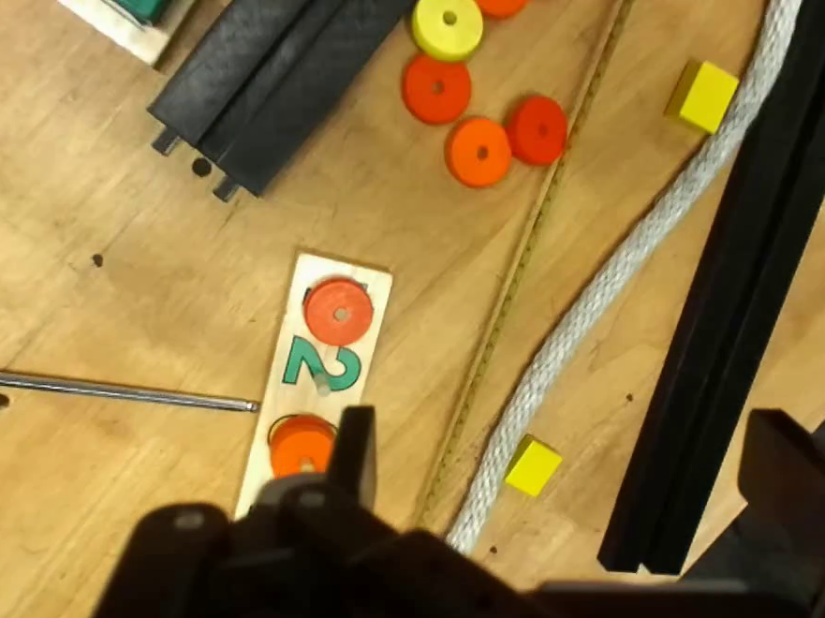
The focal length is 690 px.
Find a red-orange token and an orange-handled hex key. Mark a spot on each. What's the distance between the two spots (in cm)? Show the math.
Red-orange token: pixel (326, 324), depth ~ 36.5 cm
Orange-handled hex key: pixel (92, 386), depth ~ 35.5 cm
Difference in the image plane ~ 12.4 cm
Depth difference = 36.5 - 35.5 = 1.0 cm
Total distance = sqrt(difference in the image plane**2 + depth difference**2) = sqrt(12.4**2 + 1.0**2) = 12.4 cm
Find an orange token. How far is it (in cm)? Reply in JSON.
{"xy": [299, 444], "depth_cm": 37.1}
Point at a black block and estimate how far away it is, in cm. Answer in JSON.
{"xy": [290, 84], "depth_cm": 33.1}
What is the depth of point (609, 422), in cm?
45.9
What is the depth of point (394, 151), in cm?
36.9
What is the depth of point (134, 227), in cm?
34.4
